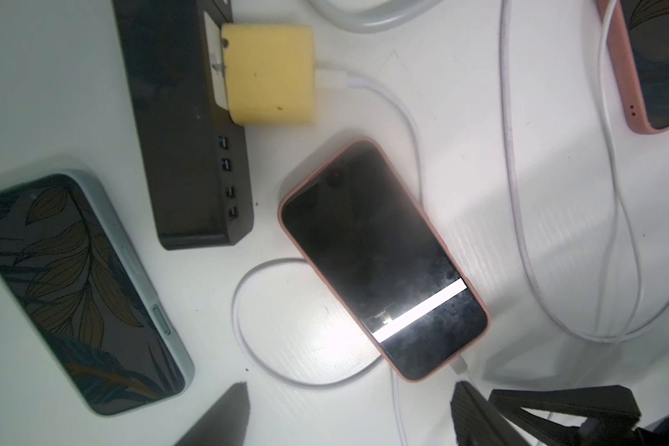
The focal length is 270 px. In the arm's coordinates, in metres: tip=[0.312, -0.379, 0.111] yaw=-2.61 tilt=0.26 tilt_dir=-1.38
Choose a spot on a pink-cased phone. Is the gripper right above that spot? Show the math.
Pink-cased phone: at (367, 332)
Going straight down, the gripper lands at: (338, 293)
Gap right in the picture: about 0.020 m
Gap up in the picture: about -0.028 m
Picture right, in the arm's axes = (cos(yaw), sin(yaw)) = (cos(-2.61), sin(-2.61)) = (-0.862, -0.507)
Picture up, in the arm's axes = (-sin(yaw), cos(yaw)) = (0.507, -0.862)
Move = gap right * picture right + gap up * picture up = 0.020 * (-0.862, -0.507) + (-0.028) * (0.507, -0.862) = (-0.031, 0.014) m
Target = tip + move = (0.312, -0.379) + (-0.031, 0.014) = (0.281, -0.365) m
Length of the move = sqrt((-0.031)^2 + 0.014^2) = 0.034 m
Lined up (within 0.02 m)? 0.034 >= 0.02, so no
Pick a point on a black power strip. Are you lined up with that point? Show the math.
Black power strip: at (193, 141)
Going straight down, the gripper lands at: (338, 293)
Gap right in the picture: about -0.060 m
Gap up in the picture: about 0.083 m
Picture right, in the arm's axes = (cos(yaw), sin(yaw)) = (cos(-2.61), sin(-2.61)) = (-0.862, -0.507)
Picture up, in the arm's axes = (-sin(yaw), cos(yaw)) = (0.507, -0.862)
Move = gap right * picture right + gap up * picture up = -0.060 * (-0.862, -0.507) + 0.083 * (0.507, -0.862) = (0.094, -0.041) m
Target = tip + move = (0.312, -0.379) + (0.094, -0.041) = (0.406, -0.420) m
Length of the move = sqrt(0.094^2 + (-0.041)^2) = 0.103 m
Lined up (within 0.02 m)? 0.103 >= 0.02, so no
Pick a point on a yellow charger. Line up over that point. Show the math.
Yellow charger: at (268, 54)
Going straight down, the gripper lands at: (338, 293)
Gap right in the picture: about -0.031 m
Gap up in the picture: about 0.120 m
Picture right, in the arm's axes = (cos(yaw), sin(yaw)) = (cos(-2.61), sin(-2.61)) = (-0.862, -0.507)
Picture up, in the arm's axes = (-sin(yaw), cos(yaw)) = (0.507, -0.862)
Move = gap right * picture right + gap up * picture up = -0.031 * (-0.862, -0.507) + 0.120 * (0.507, -0.862) = (0.088, -0.088) m
Target = tip + move = (0.312, -0.379) + (0.088, -0.088) = (0.400, -0.467) m
Length of the move = sqrt(0.088^2 + (-0.088)^2) = 0.124 m
Lined up before moving (within 0.02 m)? 0.124 >= 0.02, so no
